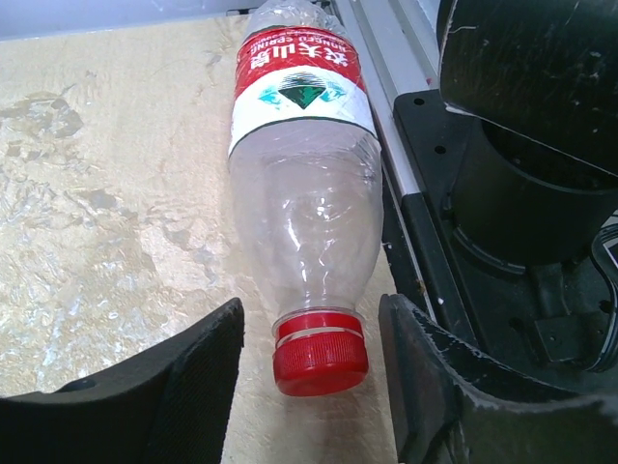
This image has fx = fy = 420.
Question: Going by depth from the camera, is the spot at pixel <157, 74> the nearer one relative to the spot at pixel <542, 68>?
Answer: No.

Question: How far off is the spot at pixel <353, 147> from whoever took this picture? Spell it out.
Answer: Eighteen centimetres.

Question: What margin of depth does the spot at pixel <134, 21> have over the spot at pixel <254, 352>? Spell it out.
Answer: Twenty centimetres.

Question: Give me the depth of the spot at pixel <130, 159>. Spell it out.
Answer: Twenty-five centimetres.

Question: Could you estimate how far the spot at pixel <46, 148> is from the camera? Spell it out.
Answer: Twenty-six centimetres.

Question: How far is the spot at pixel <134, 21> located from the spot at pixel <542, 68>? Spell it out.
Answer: Thirty-nine centimetres.

